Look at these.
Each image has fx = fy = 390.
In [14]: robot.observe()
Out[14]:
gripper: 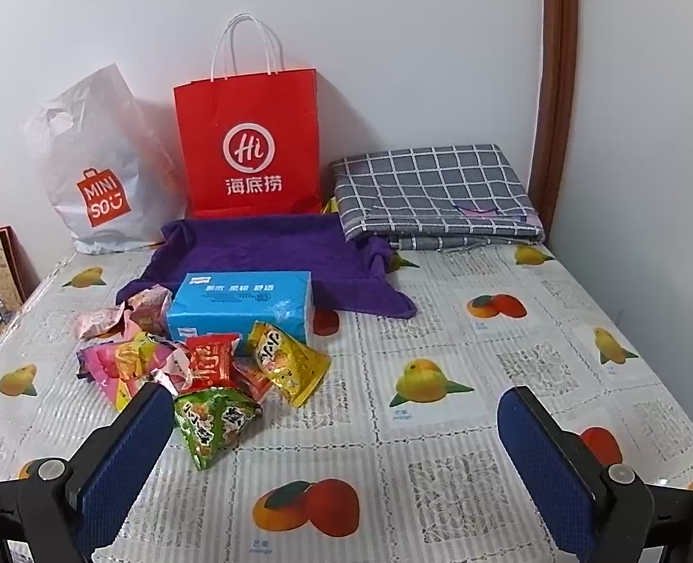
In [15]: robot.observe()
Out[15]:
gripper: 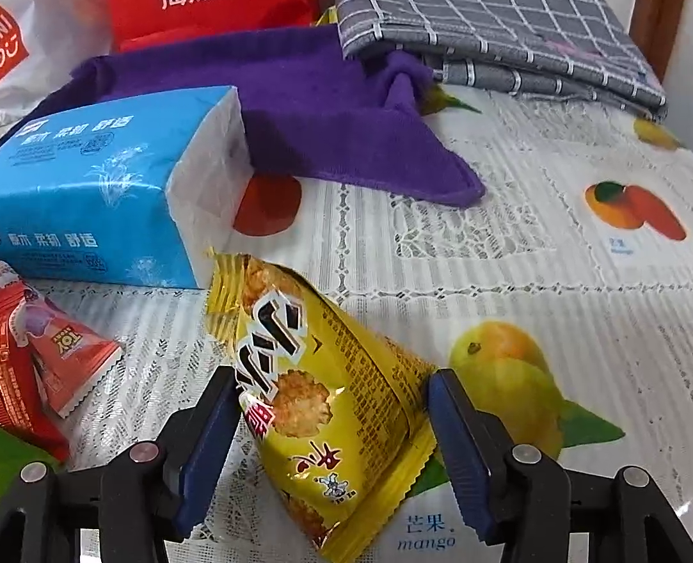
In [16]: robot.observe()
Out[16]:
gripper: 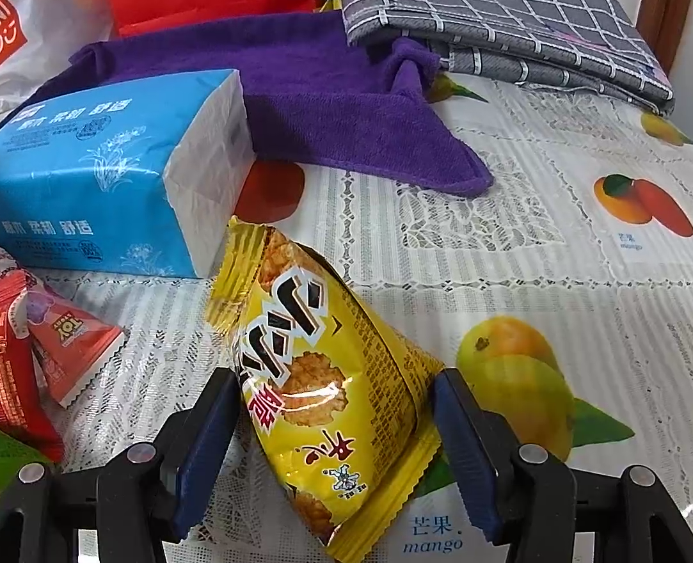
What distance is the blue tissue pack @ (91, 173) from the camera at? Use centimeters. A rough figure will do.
12
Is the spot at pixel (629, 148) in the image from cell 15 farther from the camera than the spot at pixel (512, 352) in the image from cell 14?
No
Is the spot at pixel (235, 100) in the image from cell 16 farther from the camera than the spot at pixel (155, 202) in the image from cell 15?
Yes
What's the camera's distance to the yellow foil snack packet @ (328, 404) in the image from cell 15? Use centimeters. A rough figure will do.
9
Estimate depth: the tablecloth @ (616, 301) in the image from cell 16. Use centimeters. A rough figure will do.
14
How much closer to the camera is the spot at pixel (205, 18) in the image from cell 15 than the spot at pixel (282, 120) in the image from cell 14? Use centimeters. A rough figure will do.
25
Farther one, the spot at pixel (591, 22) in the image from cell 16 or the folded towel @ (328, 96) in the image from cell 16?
spot at pixel (591, 22) in the image from cell 16
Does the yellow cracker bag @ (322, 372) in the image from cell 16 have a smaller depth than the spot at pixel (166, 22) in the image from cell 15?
Yes
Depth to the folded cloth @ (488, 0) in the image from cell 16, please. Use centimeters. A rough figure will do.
29
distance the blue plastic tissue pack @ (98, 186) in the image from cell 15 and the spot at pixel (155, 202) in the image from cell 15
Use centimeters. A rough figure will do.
3
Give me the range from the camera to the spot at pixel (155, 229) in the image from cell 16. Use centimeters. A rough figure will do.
13
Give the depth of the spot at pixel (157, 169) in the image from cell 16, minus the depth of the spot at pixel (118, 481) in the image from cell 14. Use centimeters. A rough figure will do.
4
